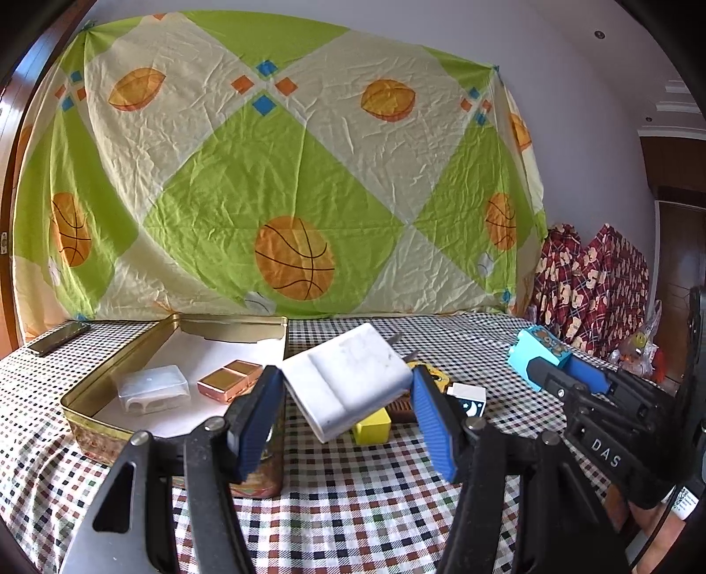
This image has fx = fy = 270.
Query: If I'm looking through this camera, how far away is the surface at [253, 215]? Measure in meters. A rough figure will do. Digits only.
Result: 0.45
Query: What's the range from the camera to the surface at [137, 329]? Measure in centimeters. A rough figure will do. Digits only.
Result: 41
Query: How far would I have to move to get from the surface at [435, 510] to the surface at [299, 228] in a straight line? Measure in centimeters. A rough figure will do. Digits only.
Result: 47
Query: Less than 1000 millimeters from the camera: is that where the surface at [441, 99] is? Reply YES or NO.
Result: YES
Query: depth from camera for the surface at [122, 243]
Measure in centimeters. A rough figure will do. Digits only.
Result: 39
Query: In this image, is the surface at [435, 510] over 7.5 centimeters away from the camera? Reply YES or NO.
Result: YES
